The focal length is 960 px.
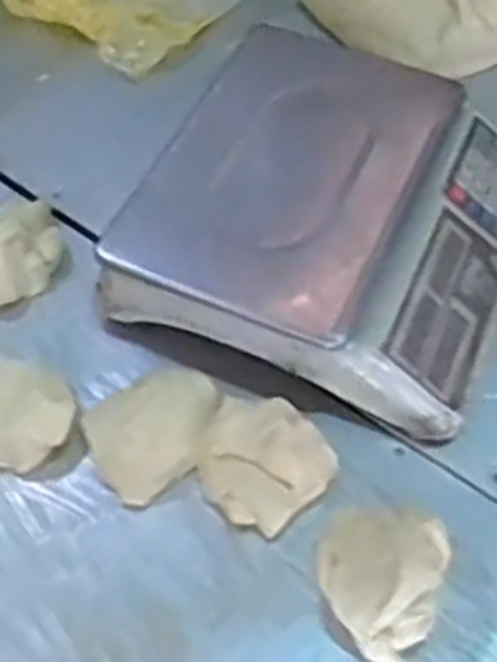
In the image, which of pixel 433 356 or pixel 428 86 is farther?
pixel 428 86

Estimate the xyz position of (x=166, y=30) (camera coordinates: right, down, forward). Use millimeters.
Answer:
(-95, -344, 1071)

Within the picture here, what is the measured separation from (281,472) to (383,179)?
0.258 metres

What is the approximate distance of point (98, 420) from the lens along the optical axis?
0.796 metres

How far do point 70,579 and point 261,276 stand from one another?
27.3 cm

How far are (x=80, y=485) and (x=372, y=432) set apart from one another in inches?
9.45

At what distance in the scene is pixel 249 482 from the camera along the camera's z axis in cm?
75.9

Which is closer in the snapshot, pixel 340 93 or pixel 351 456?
pixel 351 456

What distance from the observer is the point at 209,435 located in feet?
2.586

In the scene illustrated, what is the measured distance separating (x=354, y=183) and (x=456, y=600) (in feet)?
1.101

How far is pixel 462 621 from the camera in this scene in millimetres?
728

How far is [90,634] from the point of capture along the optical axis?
0.738 meters

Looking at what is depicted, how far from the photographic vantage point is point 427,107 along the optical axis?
86.7 cm

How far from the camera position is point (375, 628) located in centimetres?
69.9

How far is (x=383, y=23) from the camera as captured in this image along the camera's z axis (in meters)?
1.057

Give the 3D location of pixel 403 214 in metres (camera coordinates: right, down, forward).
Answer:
(0.132, -0.099, 0.803)

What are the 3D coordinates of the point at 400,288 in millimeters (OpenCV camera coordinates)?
(125, -35, 783)

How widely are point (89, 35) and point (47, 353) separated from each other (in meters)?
0.428

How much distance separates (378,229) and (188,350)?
20.3 cm

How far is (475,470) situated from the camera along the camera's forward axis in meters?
0.795
